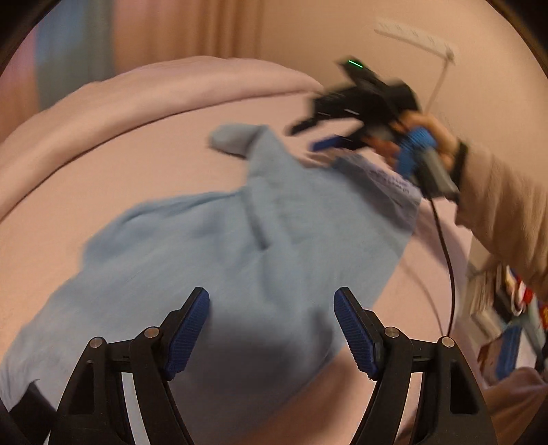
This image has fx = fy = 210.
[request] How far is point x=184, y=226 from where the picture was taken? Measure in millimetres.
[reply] 204 mm
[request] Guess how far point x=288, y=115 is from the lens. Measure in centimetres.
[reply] 45.2 cm
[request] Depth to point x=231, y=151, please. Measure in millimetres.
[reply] 310 mm
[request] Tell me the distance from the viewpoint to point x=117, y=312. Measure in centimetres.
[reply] 13.6 cm
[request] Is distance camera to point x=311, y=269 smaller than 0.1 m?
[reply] no
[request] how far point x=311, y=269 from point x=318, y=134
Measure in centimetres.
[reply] 32.6 cm
